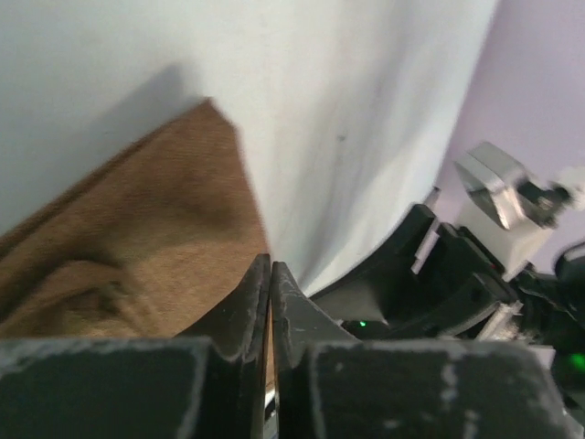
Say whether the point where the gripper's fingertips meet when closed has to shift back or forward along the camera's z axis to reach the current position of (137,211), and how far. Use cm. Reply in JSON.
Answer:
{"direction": "back", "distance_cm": 2.7}

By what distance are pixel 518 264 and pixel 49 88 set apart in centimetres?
25.7

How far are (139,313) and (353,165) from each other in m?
0.197

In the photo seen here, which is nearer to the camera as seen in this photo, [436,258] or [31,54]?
[31,54]

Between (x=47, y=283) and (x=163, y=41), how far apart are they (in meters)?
0.076

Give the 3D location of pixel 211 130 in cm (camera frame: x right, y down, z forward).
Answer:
(-2.7, -2.9, 12.8)

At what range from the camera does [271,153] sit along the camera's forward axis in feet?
0.614

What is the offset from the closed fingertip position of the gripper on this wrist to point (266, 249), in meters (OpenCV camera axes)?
(-0.003, -0.005, 0.026)

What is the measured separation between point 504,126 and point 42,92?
24.53 inches

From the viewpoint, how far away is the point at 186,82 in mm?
125

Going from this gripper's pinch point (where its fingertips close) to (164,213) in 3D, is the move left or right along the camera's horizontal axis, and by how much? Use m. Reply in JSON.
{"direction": "left", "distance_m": 0.034}

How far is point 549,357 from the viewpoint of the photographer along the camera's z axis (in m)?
0.281

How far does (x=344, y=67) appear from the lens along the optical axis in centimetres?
21.3

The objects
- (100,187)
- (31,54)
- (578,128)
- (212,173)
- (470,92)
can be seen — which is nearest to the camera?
(31,54)

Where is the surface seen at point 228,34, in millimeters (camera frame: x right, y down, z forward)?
(-22, -62, 131)

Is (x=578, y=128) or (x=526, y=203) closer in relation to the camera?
(x=526, y=203)

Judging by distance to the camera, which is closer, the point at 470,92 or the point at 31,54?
the point at 31,54

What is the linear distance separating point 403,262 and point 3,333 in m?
0.248

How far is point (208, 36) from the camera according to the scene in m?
0.125

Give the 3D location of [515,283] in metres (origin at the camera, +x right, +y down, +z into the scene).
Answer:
(0.145, 0.041, 0.260)

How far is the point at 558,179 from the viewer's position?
23.4 centimetres

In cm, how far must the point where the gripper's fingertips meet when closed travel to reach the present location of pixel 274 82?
7.8

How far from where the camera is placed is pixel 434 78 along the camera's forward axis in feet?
1.240

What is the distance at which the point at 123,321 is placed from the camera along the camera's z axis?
0.424 feet

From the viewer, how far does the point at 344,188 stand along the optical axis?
11.55 inches

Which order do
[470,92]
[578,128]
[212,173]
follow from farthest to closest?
[470,92], [578,128], [212,173]

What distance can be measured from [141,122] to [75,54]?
0.090 ft
